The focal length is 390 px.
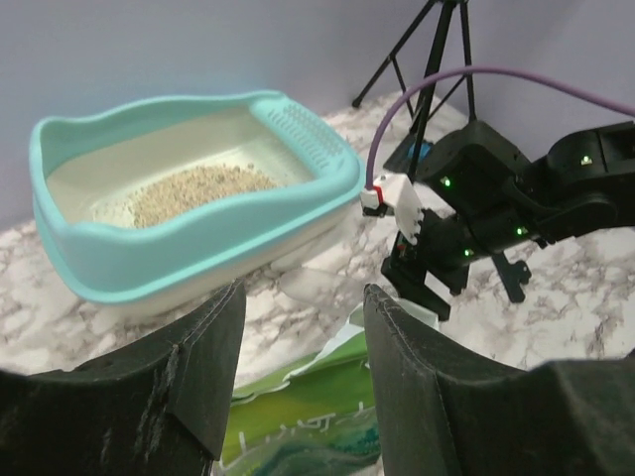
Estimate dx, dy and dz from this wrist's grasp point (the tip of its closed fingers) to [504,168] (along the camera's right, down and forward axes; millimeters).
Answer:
(158, -80, 169)

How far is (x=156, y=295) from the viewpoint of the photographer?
0.488 m

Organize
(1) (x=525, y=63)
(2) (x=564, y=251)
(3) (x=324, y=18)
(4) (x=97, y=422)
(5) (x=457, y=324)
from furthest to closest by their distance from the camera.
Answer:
(1) (x=525, y=63) → (3) (x=324, y=18) → (2) (x=564, y=251) → (5) (x=457, y=324) → (4) (x=97, y=422)

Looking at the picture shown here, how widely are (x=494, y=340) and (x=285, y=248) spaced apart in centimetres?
33.6

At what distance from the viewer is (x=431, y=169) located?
351mm

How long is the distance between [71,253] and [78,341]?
160 mm

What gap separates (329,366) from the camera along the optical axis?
0.894ft

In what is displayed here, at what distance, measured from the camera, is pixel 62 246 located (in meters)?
0.440

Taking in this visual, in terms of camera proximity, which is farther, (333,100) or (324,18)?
(333,100)

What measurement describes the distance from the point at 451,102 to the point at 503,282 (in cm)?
52.7

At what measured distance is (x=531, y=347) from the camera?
55.4 cm

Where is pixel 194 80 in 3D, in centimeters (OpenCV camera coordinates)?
(-21.2, -27.4, 65.4)

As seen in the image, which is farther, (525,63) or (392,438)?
(525,63)

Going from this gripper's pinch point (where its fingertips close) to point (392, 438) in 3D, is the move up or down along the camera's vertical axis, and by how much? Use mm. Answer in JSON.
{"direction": "down", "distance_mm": 28}

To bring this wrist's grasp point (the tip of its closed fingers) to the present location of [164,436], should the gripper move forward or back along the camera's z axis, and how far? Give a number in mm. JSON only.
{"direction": "back", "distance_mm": 77}

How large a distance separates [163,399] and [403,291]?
1.220 ft

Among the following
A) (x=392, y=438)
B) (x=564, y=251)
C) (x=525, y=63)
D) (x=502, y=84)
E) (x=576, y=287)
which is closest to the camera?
(x=392, y=438)

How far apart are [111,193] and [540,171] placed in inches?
25.95

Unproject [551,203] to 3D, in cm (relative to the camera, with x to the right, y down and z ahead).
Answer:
(18.7, -3.2, 31.3)

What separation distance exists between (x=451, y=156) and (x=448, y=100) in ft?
2.362

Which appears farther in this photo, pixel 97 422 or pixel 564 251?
pixel 564 251

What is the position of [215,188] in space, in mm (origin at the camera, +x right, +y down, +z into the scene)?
(-184, -95, 684)

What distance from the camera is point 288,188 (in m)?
0.537

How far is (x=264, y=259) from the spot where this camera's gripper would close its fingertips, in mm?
449

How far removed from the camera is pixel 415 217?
16.82 inches

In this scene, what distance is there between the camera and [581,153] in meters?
0.298

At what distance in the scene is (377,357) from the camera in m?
0.114
